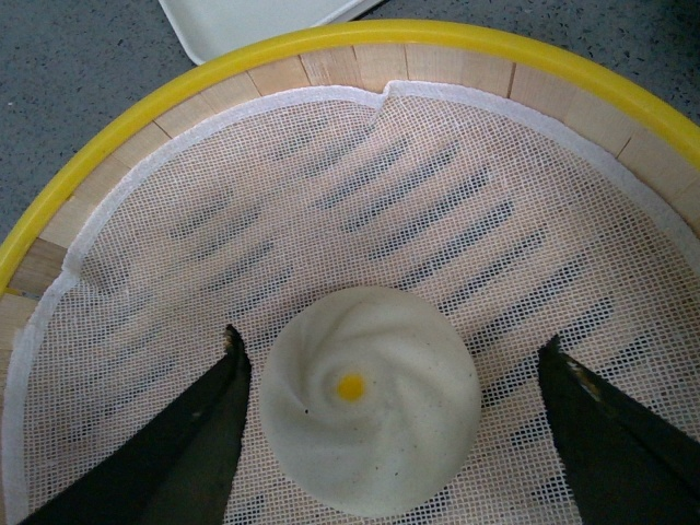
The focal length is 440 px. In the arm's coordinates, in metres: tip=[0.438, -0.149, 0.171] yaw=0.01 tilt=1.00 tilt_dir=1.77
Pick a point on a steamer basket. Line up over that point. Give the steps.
Steamer basket: pixel (610, 112)
Where the gripper would land: (387, 360)
Gap right in the picture ≈ 0.059 m
Gap up in the picture ≈ 0.058 m
Picture right, in the arm's axes = (cos(yaw), sin(yaw)) = (cos(0.01), sin(0.01)) = (1.000, 0.010)
Picture up, in the arm's axes = (-sin(yaw), cos(yaw)) = (-0.010, 1.000)
Move = gap right × picture right + gap up × picture up = 0.059 × (1.000, 0.010) + 0.058 × (-0.010, 1.000) = (0.058, 0.059) m
New position = tip + move = (0.438, -0.149) + (0.058, 0.059) = (0.496, -0.090) m
Length of the move = √(0.058² + 0.059²) = 0.083 m
Lined up already (within 0.02 m)? 0.083 ≥ 0.02, so no
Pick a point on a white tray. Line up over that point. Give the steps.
White tray: pixel (212, 27)
Where the gripper would land: (387, 360)
Gap right in the picture ≈ -0.093 m
Gap up in the picture ≈ 0.185 m
Picture right, in the arm's axes = (cos(yaw), sin(yaw)) = (cos(0.01), sin(0.01)) = (1.000, 0.010)
Picture up, in the arm's axes = (-sin(yaw), cos(yaw)) = (-0.010, 1.000)
Move = gap right × picture right + gap up × picture up = -0.093 × (1.000, 0.010) + 0.185 × (-0.010, 1.000) = (-0.095, 0.184) m
New position = tip + move = (0.438, -0.149) + (-0.095, 0.184) = (0.343, 0.035) m
Length of the move = √((-0.095)² + 0.184²) = 0.207 m
Lined up already (within 0.02 m)? 0.207 ≥ 0.02, so no
